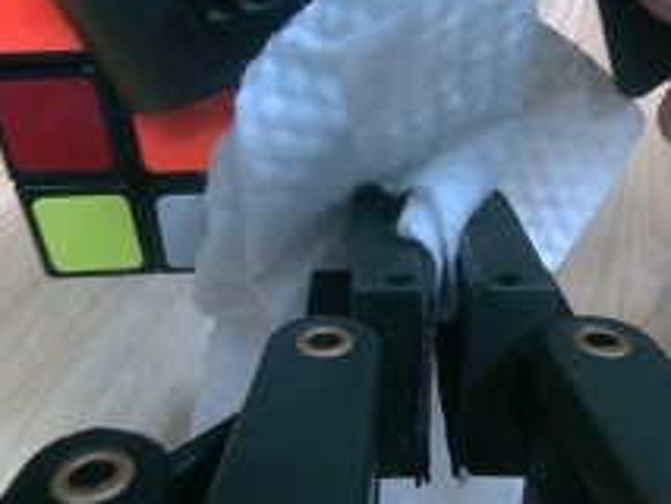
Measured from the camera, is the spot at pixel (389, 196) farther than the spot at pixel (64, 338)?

No.

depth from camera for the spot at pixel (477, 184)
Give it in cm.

9.1 cm.

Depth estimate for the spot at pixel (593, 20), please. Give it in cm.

31.4 cm.

